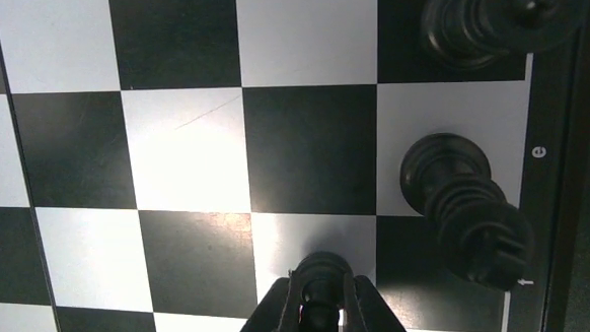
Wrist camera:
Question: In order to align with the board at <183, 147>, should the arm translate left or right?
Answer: left

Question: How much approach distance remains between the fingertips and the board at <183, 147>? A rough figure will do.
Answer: 19 mm

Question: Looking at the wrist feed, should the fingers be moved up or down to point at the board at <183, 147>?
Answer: up

